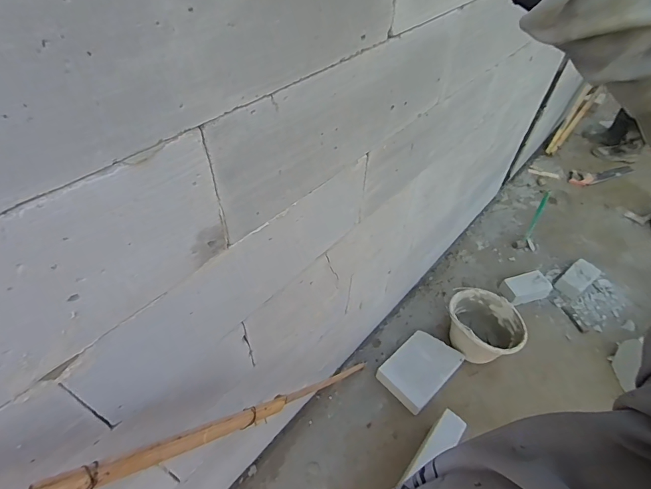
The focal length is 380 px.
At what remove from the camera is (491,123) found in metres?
1.366

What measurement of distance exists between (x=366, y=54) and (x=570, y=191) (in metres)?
2.357

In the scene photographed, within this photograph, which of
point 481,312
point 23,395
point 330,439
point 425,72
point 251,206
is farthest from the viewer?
point 481,312

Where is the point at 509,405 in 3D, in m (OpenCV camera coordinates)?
(0.718, 0.630, 1.479)

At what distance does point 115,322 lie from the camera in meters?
0.465

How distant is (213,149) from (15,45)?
20.4cm

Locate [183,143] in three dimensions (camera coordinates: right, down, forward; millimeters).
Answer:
(-154, -110, 410)

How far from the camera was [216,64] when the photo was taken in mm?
387

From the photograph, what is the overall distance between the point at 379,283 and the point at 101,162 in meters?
1.069

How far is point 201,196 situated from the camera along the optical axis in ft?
1.539

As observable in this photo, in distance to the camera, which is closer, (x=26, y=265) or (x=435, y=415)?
(x=26, y=265)

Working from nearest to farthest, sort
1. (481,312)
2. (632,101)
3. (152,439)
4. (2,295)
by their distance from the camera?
(632,101), (2,295), (152,439), (481,312)

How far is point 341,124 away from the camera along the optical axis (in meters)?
0.619

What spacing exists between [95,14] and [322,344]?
102.7cm

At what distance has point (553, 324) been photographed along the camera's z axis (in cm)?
170.8

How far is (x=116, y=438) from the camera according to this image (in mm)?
589

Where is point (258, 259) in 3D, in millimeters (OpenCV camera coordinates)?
(-114, 25, 639)

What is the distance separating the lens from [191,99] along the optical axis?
38.7 centimetres

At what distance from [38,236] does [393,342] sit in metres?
1.454

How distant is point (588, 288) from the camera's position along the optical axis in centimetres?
176.5

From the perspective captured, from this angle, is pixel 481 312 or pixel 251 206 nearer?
pixel 251 206

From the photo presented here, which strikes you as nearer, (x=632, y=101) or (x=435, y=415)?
(x=632, y=101)

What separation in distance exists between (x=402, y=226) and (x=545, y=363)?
3.593 ft
